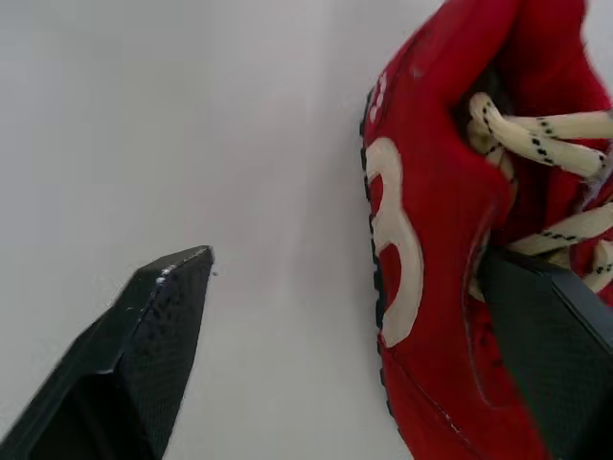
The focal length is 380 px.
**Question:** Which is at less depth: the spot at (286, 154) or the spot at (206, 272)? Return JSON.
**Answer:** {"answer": "spot at (206, 272)"}

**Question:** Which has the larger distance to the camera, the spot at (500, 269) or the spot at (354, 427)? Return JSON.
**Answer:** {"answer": "spot at (354, 427)"}

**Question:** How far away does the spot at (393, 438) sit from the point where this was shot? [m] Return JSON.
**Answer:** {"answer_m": 0.123}

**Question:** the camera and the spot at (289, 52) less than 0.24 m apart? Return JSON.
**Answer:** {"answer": true}

